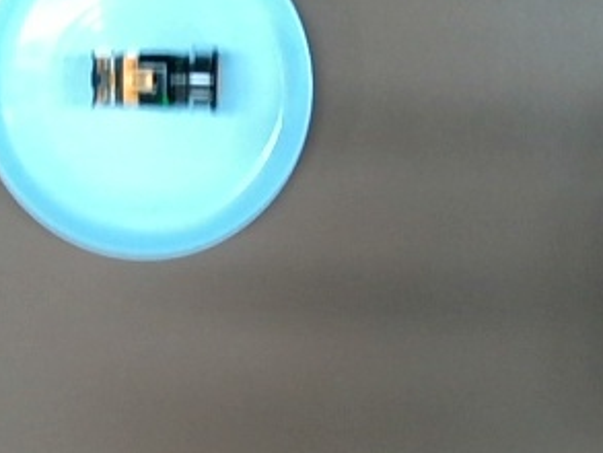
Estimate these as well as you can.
The surface at [355, 332] — depth, in metres? Just the number.
0.50
How far back from the lens is the surface at [542, 406], in metres? Just the number.
0.53
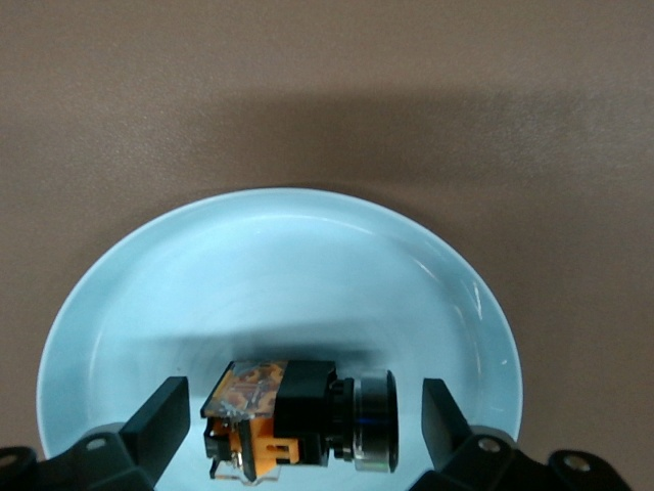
The surface at [261, 220] — depth, in metres? Just the number.
0.14
How far back from the lens is the surface at [244, 390], in metres? Just the number.
0.14
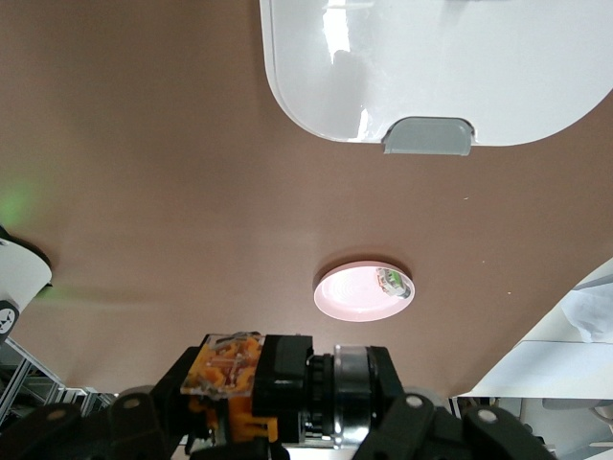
The surface at [592, 380] — depth, in metres? Just the number.
1.07
How far back from the lens is the surface at [70, 63], in metres? Just the number.
0.38
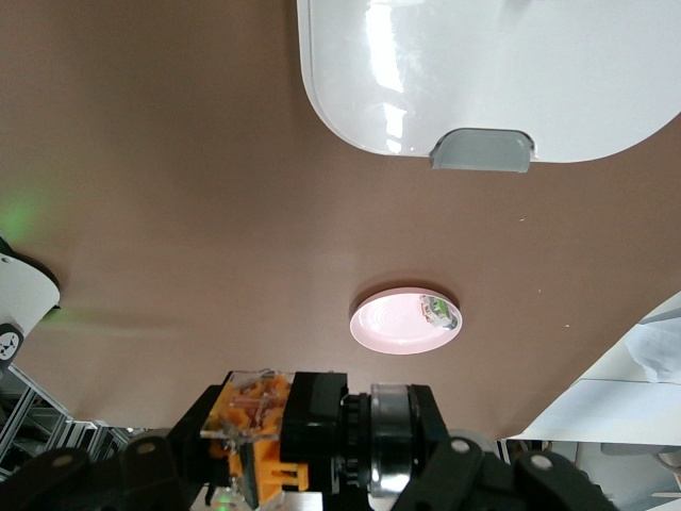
The surface at [179, 165] — depth, in metres? Just the number.
0.46
How far back from the lens is the surface at [511, 191], in metres? Just the number.
0.48
